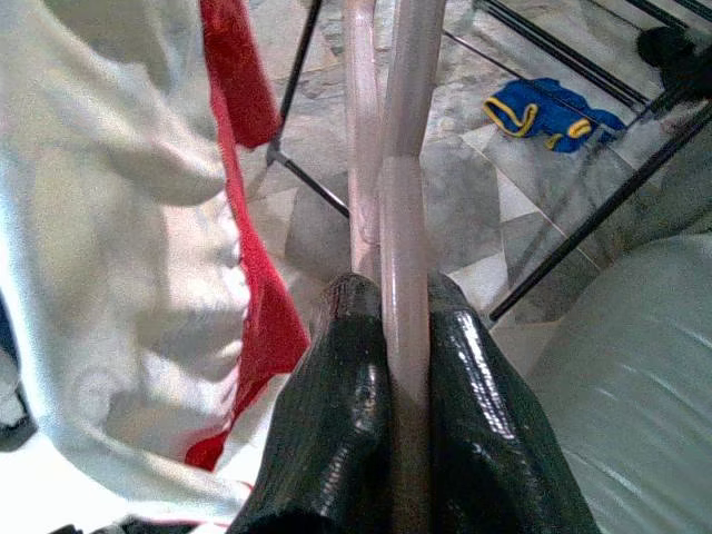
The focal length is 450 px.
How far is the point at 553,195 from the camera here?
0.902 m

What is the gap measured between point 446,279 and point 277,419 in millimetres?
39

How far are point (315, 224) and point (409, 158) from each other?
762 millimetres

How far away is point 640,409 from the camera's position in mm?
340

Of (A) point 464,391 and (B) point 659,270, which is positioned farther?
(B) point 659,270

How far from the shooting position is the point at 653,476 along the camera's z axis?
1.031ft

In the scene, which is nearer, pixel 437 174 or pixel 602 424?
pixel 602 424

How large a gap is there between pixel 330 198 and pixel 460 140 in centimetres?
30.9

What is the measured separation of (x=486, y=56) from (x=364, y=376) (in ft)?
3.624

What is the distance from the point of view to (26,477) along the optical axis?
61.5cm

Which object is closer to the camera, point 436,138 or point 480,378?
point 480,378

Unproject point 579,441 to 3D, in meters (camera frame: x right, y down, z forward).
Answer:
(0.169, 0.134, 0.338)

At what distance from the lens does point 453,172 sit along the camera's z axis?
0.904 metres

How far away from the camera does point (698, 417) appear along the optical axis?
333 mm

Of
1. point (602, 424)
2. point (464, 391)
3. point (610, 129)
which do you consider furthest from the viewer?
point (610, 129)

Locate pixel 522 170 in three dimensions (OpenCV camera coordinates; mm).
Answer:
(345, -194, 923)

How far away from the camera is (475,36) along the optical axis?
103.7cm

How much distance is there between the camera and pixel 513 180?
91.3 centimetres

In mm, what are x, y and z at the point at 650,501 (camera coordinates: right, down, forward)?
(203, 163, 307)

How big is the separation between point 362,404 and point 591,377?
38.1 cm

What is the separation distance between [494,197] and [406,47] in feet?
2.853

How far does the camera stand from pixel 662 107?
885 millimetres

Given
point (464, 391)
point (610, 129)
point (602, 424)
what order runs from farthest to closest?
1. point (610, 129)
2. point (602, 424)
3. point (464, 391)
